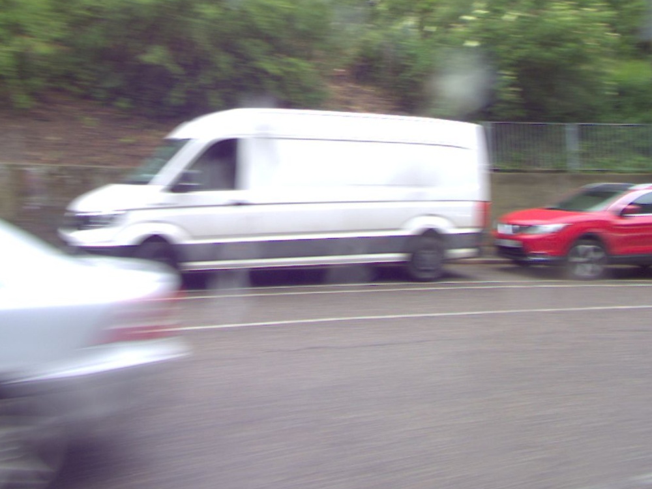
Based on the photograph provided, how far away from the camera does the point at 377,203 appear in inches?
396

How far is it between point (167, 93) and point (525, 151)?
941cm

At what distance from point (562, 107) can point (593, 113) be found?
78 cm

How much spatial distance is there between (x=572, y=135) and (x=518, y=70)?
3.40 meters

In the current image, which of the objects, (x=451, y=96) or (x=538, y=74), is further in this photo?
(x=538, y=74)

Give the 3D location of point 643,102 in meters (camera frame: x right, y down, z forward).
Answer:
(8.80, -3.89, 19.62)

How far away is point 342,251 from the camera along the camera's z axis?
32.4 ft

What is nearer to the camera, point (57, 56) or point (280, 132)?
point (280, 132)

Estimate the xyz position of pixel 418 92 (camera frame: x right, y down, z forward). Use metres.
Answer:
(2.51, -4.03, 18.19)

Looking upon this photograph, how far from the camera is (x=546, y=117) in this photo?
1823 cm

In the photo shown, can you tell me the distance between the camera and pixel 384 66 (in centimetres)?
1923

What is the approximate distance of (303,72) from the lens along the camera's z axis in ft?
52.3

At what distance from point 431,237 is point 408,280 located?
88 cm

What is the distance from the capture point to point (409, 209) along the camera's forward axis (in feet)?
34.1

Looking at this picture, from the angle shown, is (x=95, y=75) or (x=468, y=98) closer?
(x=95, y=75)

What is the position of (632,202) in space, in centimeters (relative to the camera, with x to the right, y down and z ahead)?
(525, -73, 1221)

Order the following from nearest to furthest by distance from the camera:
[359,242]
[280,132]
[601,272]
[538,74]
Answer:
[280,132] → [359,242] → [601,272] → [538,74]

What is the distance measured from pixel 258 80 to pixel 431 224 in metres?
7.65

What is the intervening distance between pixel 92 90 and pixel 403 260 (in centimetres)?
877

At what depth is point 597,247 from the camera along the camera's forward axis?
11.8 m

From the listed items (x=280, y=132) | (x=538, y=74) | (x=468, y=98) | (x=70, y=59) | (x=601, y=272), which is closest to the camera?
(x=280, y=132)

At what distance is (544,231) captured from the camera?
11.6m

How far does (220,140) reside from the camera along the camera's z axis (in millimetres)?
8831
